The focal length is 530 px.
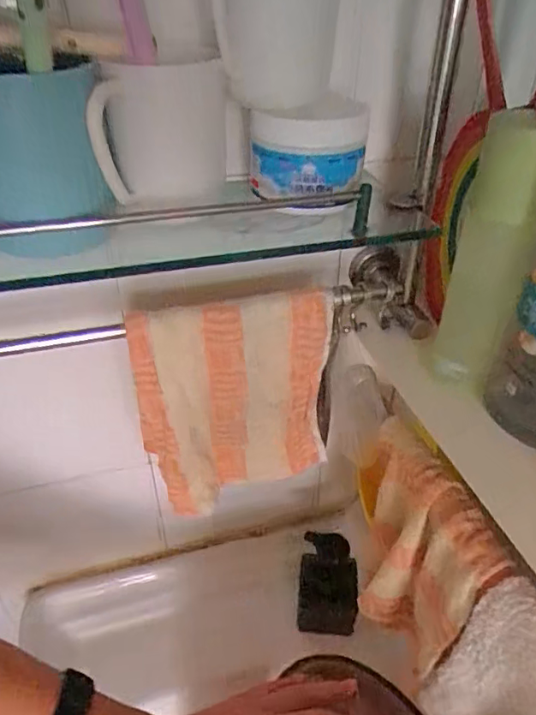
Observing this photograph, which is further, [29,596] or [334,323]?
[29,596]

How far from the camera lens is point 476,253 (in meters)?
0.341

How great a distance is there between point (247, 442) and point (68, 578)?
32.2cm

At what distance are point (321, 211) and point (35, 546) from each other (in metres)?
0.483

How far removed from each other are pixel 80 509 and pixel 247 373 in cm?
28.0

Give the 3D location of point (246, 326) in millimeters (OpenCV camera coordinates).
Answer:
(-16, -23, 397)

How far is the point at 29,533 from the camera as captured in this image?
57.5 cm

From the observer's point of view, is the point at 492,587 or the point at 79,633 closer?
the point at 492,587

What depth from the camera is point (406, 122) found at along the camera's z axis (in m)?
0.433

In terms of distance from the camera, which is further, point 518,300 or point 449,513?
point 449,513

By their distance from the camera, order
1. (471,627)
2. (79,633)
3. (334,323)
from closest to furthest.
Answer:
(471,627), (334,323), (79,633)

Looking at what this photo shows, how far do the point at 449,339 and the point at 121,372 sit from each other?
275 millimetres

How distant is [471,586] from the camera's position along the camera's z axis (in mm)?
358

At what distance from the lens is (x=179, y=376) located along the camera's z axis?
41.9 centimetres

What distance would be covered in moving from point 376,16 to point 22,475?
500 mm

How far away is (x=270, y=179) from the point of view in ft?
1.153

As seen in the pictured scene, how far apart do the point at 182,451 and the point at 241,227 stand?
0.199 m

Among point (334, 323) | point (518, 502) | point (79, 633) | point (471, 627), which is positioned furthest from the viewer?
point (79, 633)

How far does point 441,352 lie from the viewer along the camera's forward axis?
1.215ft

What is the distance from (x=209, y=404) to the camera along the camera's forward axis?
1.454 ft

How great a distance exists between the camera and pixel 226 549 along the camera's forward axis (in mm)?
667

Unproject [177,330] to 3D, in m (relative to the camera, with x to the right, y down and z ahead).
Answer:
(-0.067, -0.020, 0.396)

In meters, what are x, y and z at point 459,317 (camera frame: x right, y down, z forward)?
(0.128, -0.027, 0.359)
